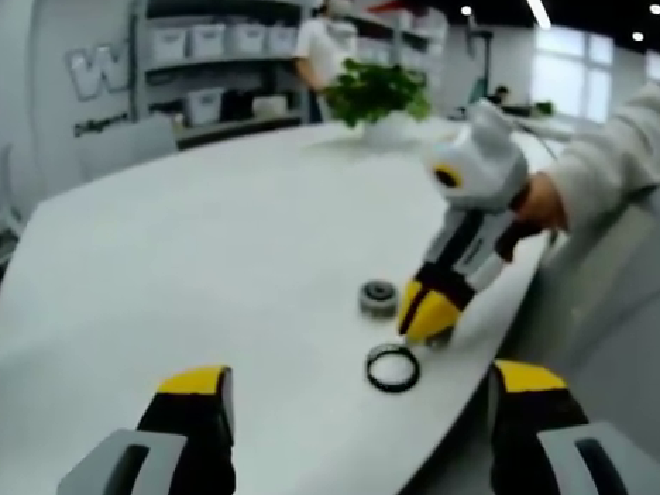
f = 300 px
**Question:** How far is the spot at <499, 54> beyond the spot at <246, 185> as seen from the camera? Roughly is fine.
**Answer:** roughly 302 cm

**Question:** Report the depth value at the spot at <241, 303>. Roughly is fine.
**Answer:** roughly 32 cm

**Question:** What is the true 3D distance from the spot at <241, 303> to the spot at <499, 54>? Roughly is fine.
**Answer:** roughly 554 cm

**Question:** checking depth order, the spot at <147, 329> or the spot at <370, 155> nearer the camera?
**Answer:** the spot at <147, 329>

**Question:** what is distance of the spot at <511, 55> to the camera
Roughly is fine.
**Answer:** roughly 355 cm

